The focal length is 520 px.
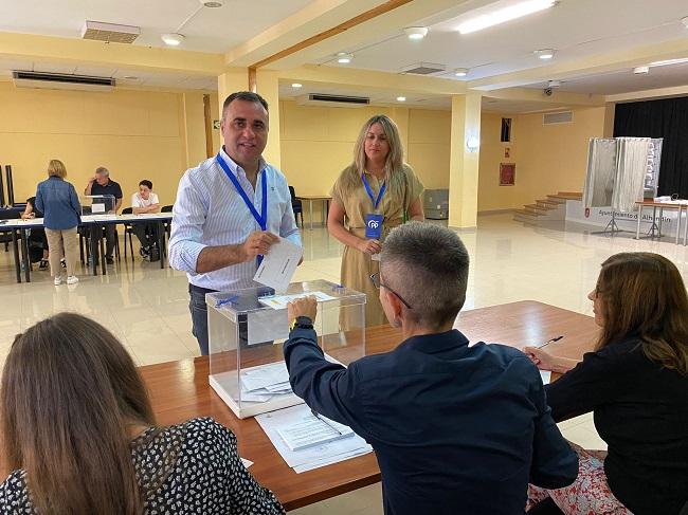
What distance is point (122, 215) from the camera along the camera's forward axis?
8.09 meters

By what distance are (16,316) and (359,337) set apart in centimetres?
474

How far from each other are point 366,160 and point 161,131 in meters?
9.68

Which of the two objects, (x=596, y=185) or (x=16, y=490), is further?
(x=596, y=185)

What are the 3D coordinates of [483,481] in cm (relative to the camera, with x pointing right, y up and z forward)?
(26, -43, 99)

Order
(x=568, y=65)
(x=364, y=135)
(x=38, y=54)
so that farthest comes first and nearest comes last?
(x=568, y=65) → (x=38, y=54) → (x=364, y=135)

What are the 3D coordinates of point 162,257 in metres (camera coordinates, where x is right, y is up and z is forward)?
(-2.72, 0.00, 7.78)

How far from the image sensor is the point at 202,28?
6.48m

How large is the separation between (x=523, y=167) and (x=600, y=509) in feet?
53.1

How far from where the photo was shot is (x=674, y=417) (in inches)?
54.1

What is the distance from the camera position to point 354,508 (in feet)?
7.55

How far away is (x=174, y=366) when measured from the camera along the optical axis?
1901 mm

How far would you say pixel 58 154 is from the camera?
34.1ft

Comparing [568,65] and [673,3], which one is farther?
[568,65]

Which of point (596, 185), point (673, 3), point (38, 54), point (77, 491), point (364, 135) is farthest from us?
point (596, 185)

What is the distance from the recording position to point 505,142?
638 inches

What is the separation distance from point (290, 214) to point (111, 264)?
6634mm

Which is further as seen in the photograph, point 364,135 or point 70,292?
point 70,292

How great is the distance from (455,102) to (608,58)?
348cm

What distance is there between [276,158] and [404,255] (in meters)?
8.03

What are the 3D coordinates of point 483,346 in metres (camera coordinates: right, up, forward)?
(0.29, -0.18, 1.07)

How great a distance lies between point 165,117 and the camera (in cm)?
1128

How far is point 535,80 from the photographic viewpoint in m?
9.91
